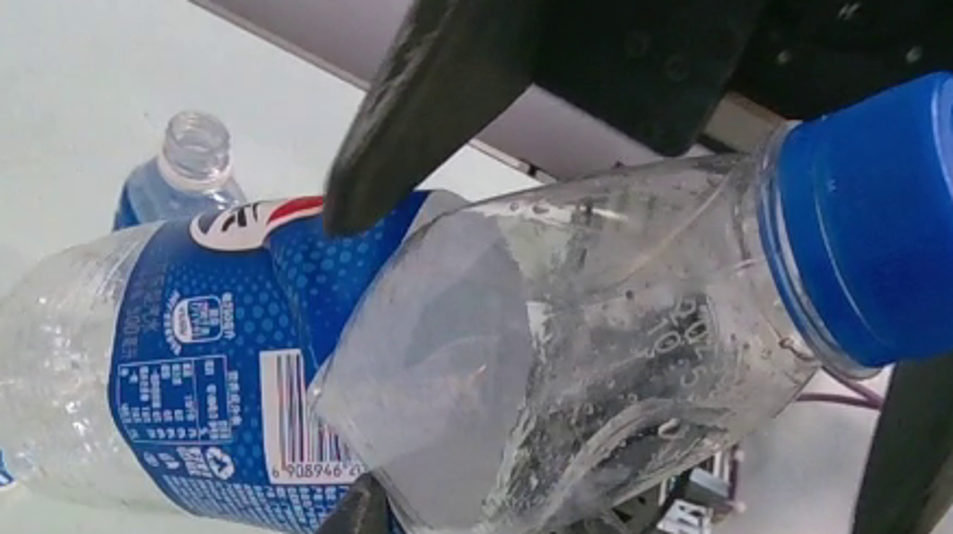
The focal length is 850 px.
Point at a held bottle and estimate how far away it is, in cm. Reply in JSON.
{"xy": [546, 362], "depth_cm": 11.3}
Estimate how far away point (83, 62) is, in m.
0.631
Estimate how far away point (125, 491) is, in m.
0.187
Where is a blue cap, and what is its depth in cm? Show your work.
Position in the image: (906, 223)
Edges: (857, 105), (940, 353)
Apparent span = sqrt((940 - 857)^2 + (353 - 105)^2) = 262 px
Physical span ≈ 3.0 cm
Depth = focal length * physical span / apparent span = 850 * 3.0 / 262 = 9.7 cm
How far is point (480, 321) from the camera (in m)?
0.118
